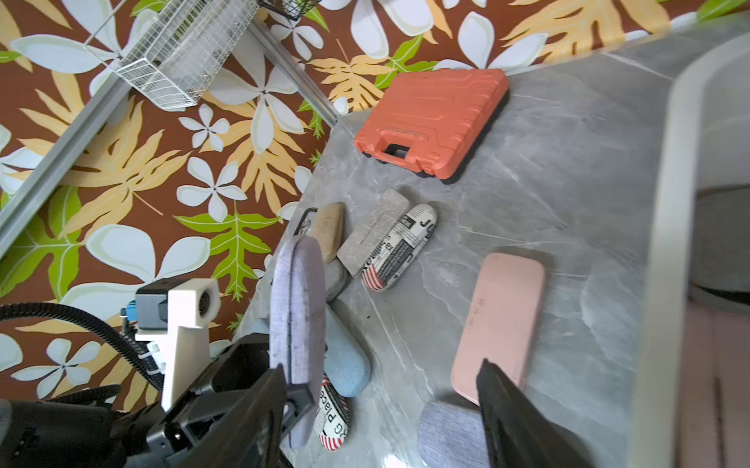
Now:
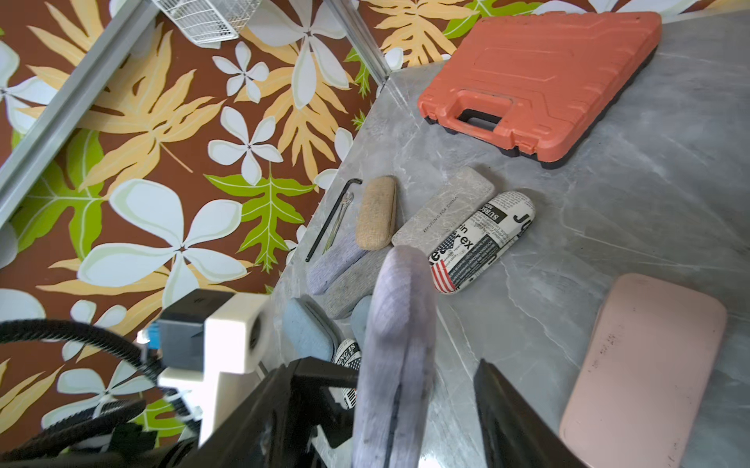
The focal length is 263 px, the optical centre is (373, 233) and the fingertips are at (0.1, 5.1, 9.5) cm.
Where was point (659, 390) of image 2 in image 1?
[506, 331]
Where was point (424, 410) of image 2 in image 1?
[309, 331]
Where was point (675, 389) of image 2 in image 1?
[515, 327]
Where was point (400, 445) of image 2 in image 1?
[296, 355]
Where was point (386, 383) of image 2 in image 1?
[281, 312]
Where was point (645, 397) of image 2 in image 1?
[499, 337]
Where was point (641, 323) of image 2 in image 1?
[497, 286]
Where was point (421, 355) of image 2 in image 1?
[301, 292]
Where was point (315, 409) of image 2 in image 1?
[258, 370]
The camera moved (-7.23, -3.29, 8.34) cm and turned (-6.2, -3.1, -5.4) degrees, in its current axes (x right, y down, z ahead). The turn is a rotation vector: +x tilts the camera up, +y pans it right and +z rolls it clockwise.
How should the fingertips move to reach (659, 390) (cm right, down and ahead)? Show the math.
In image 1: (506, 331)
Lens distortion: small
Corrected for the turn = (506, 331) rotated by (6.2, 3.1, 5.4) degrees = (511, 314)
Shift in x = 511 - 659 = -148 px
Pixels from centre = 511 - 373 = 138 px
Depth = (focal length * move right - pixels from centre * move ahead) / shift = (263 * (-7.23) - 138 * 8.34) / (-148) = (-1901.49 - 1150.92) / (-148) = -3052.41 / (-148) = 20.6 cm
Right of the camera: about 22.5 cm
Down from the camera: about 11.5 cm
From the fingertips = (right, down, depth) - fingertips = (22.5, 11.5, 20.6) - (0.1, 5.1, 9.5) = (22.4, 6.4, 11.1) cm
Would the fingertips close on that exact spot? no
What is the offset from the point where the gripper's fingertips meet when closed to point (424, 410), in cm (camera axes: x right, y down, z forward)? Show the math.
In image 1: (309, 331)
Lens distortion: small
Corrected for the turn = (309, 331) rotated by (6.2, 3.1, 5.4) degrees = (318, 293)
Shift in y = 293 - 410 = -117 px
Pixels from centre = 293 - 233 = 60 px
Depth = (focal length * move down - pixels from centre * move ahead) / shift = (263 * (-3.29) - 60 * 8.34) / (-117) = (-865.27 - 500.4) / (-117) = -1365.67 / (-117) = 11.7 cm
Right of the camera: about 2.3 cm
Down from the camera: about 7.4 cm
From the fingertips = (right, down, depth) - fingertips = (2.3, 7.4, 11.7) - (0.1, 5.1, 9.5) = (2.2, 2.3, 2.2) cm
Would the fingertips close on that exact spot? no
